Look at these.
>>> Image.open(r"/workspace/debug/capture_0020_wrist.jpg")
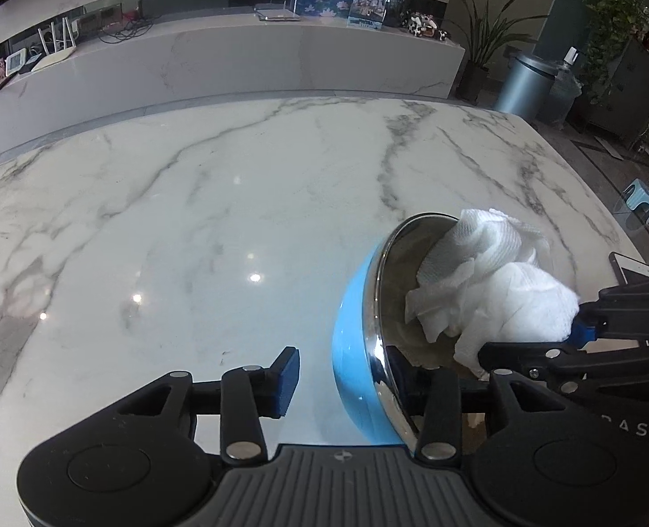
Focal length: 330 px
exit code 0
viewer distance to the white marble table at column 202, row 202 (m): 0.269
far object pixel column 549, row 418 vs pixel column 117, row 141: pixel column 117, row 141
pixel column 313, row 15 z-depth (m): 1.169
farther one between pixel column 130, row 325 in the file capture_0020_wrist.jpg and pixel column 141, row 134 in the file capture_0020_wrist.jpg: pixel column 141, row 134 in the file capture_0020_wrist.jpg
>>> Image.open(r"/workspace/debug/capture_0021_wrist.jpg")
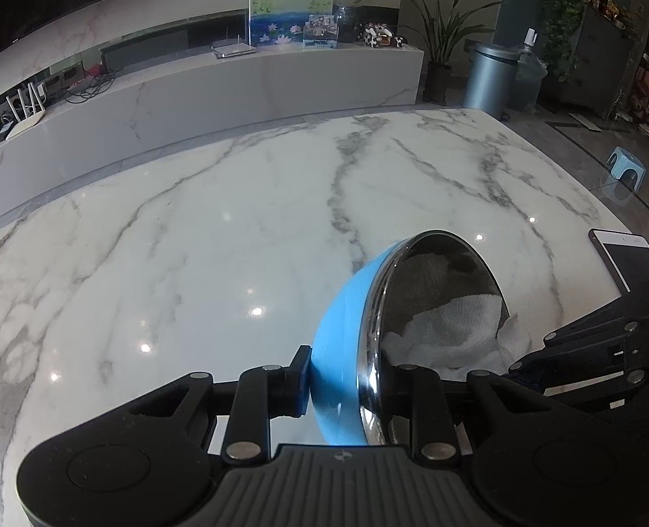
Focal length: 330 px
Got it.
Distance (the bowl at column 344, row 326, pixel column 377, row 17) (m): 1.719
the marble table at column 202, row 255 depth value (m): 0.275
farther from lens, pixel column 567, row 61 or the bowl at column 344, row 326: pixel column 567, row 61
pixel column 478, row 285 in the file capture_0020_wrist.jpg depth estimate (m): 0.158
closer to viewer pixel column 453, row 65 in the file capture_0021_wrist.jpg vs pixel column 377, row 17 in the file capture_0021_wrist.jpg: pixel column 377, row 17 in the file capture_0021_wrist.jpg
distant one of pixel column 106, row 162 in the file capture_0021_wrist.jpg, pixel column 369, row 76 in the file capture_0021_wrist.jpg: pixel column 369, row 76 in the file capture_0021_wrist.jpg
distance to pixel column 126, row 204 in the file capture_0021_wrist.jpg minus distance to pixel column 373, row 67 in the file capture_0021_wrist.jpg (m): -0.980
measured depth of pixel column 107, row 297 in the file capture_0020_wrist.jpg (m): 0.204
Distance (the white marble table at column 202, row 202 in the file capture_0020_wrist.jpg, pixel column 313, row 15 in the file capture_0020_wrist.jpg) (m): 1.380
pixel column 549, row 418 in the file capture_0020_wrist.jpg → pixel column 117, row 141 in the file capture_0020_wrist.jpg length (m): 0.427
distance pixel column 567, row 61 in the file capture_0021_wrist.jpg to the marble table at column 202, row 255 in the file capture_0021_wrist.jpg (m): 2.600
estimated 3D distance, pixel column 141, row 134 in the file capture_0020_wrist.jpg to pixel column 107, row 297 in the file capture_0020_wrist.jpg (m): 0.215
